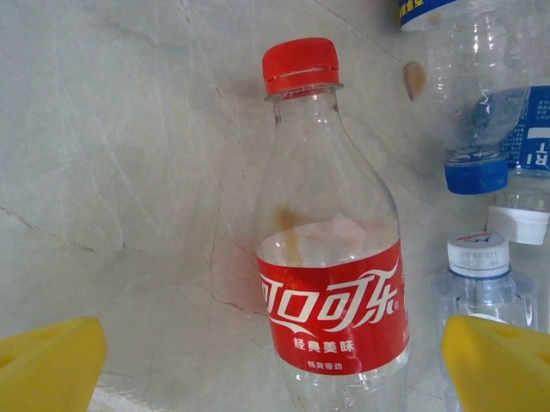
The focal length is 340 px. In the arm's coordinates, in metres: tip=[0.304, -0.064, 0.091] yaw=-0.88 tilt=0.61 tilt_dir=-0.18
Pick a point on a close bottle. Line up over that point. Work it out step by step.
Close bottle: pixel (327, 225)
Where the gripper would land: (198, 273)
Gap right in the picture ≈ 0.033 m
Gap up in the picture ≈ 0.026 m
Picture right, in the arm's axes = (cos(yaw), sin(yaw)) = (cos(-0.88), sin(-0.88)) = (0.637, -0.771)
Picture up, in the arm's axes = (-sin(yaw), cos(yaw)) = (0.771, 0.637)
Move = gap right × picture right + gap up × picture up = 0.033 × (0.637, -0.771) + 0.026 × (0.771, 0.637) = (0.041, -0.009) m
New position = tip + move = (0.304, -0.064) + (0.041, -0.009) = (0.345, -0.073) m
Length of the move = √(0.041² + (-0.009)²) = 0.042 m
Lined up before moving (within 0.02 m)? 0.042 ≥ 0.02, so no
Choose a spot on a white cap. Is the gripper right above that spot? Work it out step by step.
White cap: pixel (478, 255)
Where the gripper would land: (198, 273)
Gap right in the picture ≈ 0.150 m
Gap up in the picture ≈ -0.001 m
Picture right, in the arm's axes = (cos(yaw), sin(yaw)) = (cos(-0.88), sin(-0.88)) = (0.637, -0.771)
Picture up, in the arm's axes = (-sin(yaw), cos(yaw)) = (0.771, 0.637)
Move = gap right × picture right + gap up × picture up = 0.150 × (0.637, -0.771) + (-0.001) × (0.771, 0.637) = (0.095, -0.116) m
New position = tip + move = (0.304, -0.064) + (0.095, -0.116) = (0.399, -0.180) m
Length of the move = √(0.095² + (-0.116)²) = 0.150 m
Lined up (within 0.02 m)? 0.150 ≥ 0.02, so no
